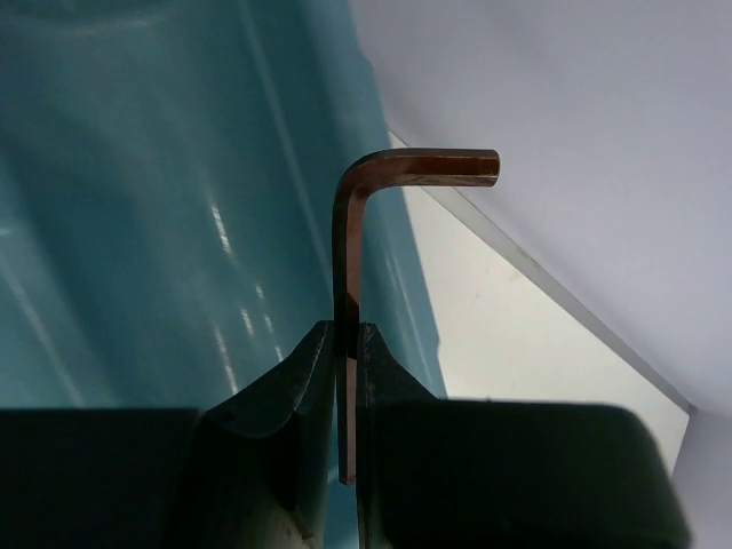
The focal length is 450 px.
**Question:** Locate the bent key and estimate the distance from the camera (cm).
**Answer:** (349, 229), 11.0 cm

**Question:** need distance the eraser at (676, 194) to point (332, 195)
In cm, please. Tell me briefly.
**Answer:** I don't see any eraser in this image.

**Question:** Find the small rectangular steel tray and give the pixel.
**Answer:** The camera can't see the small rectangular steel tray from here.

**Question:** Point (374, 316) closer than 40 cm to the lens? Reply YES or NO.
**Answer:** YES

